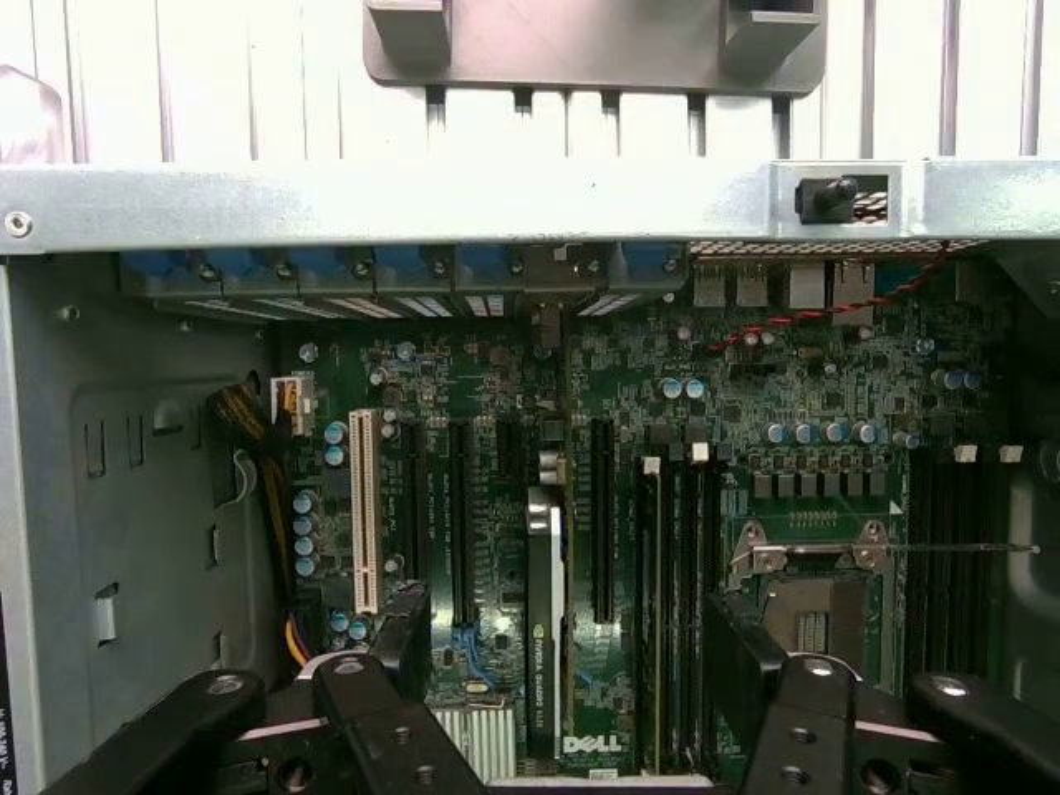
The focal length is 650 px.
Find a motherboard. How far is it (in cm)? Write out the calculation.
Position in the image: (587, 472)
Edges: (294, 546), (995, 502)
Span in pixels = sqrt((995 - 294)^2 + (546 - 502)^2) = 702 px
True span ≈ 31.1 cm
Depth = focal length * true span / span in pixels = 650 * 31.1 / 702 = 28.8 cm
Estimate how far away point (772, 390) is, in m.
0.286
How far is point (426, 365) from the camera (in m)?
0.281
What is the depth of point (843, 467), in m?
0.289
